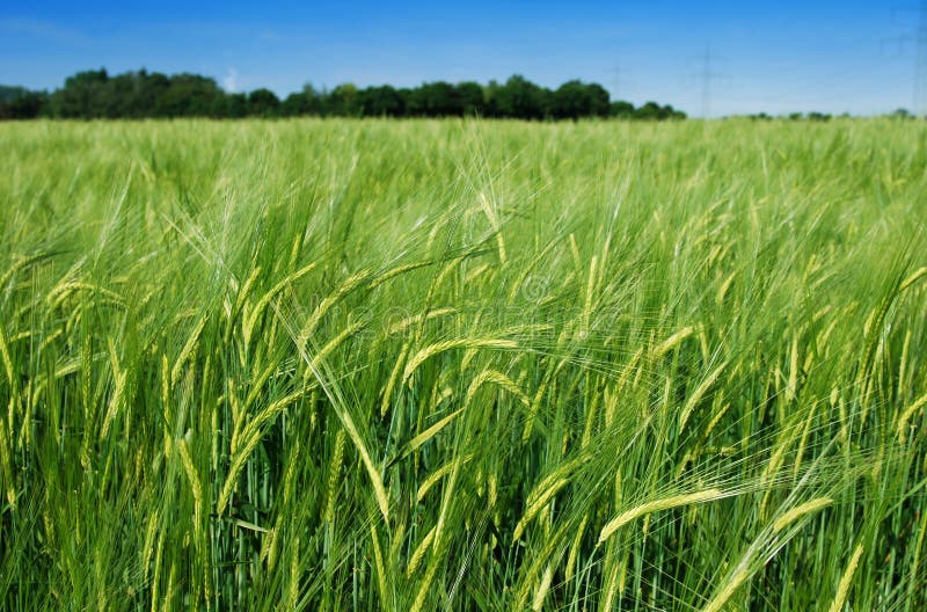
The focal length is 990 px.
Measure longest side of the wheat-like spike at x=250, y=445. approximately 9.0 cm
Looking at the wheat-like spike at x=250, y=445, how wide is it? approximately 1.0 cm
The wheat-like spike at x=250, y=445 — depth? approximately 58.4 cm
